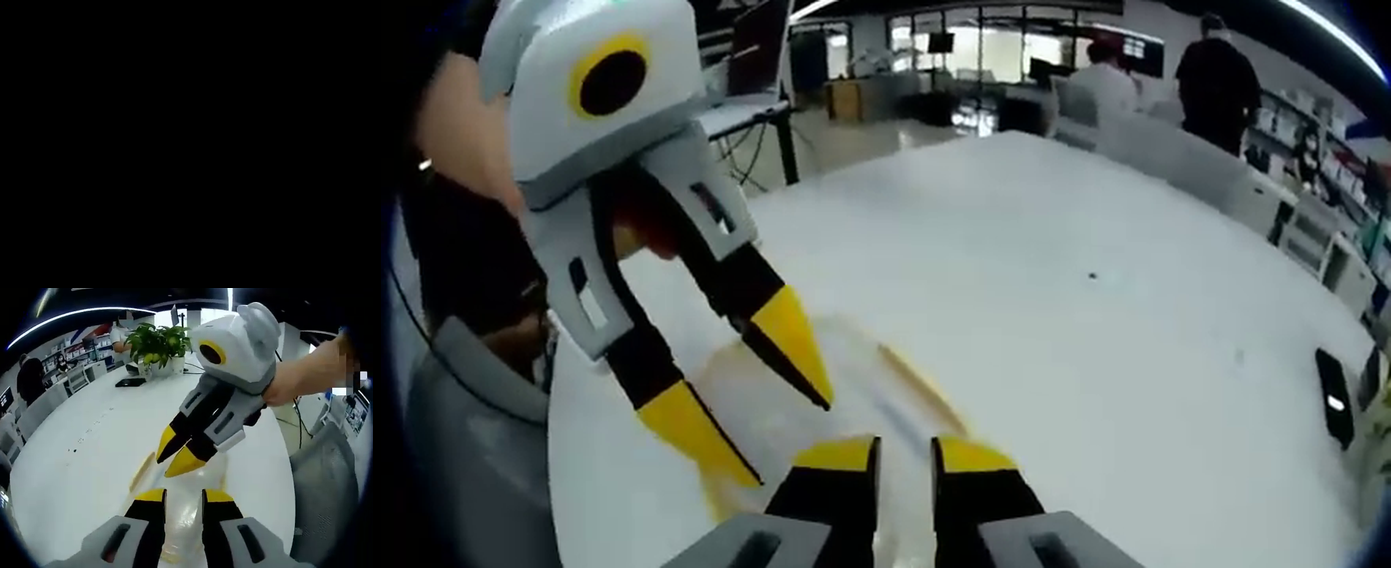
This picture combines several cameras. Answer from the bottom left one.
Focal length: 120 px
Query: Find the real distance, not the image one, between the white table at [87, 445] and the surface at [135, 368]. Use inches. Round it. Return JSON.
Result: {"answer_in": 22}
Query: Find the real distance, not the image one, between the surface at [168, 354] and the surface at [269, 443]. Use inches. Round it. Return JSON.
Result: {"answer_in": 23}
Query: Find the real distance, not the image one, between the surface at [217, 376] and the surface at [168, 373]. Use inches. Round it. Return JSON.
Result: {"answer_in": 22}
